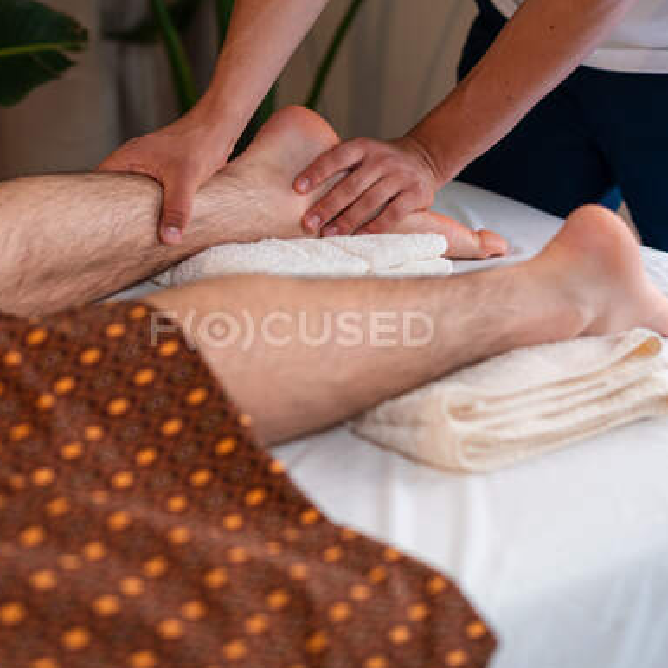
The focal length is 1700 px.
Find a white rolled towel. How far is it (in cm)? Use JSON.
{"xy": [321, 260], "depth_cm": 145.5}
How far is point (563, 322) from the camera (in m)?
1.34
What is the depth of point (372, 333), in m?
1.27
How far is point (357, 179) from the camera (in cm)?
156.5
